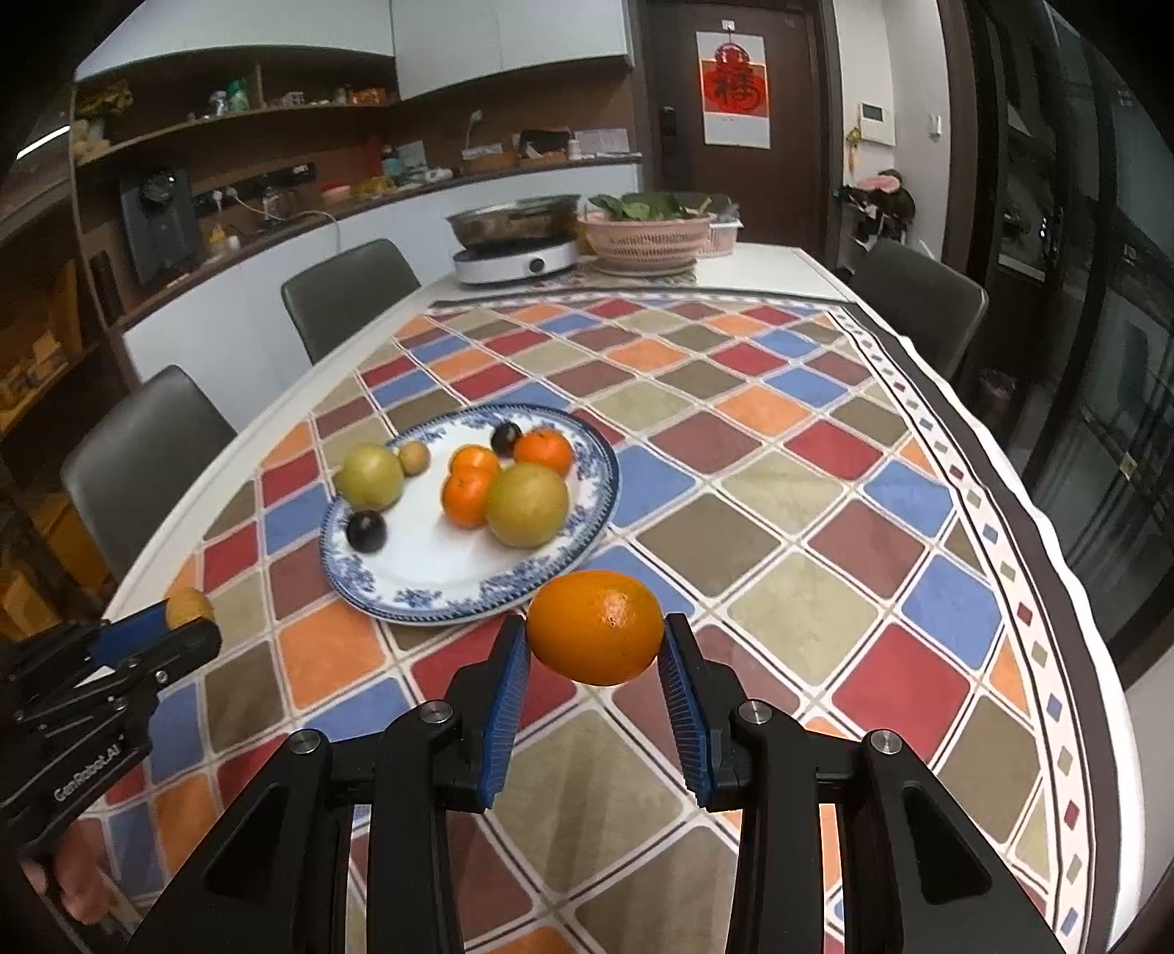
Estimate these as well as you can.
Operator: Hmm, which would you say is smaller in real life, the large orange at (593, 624) or the yellow-green fruit at (527, 505)?
Robot: the large orange
Operator: Answer farther or closer: relative to the camera, which way must the yellow-green fruit at (527, 505) move to reach the large orange at (593, 624)?
Robot: closer
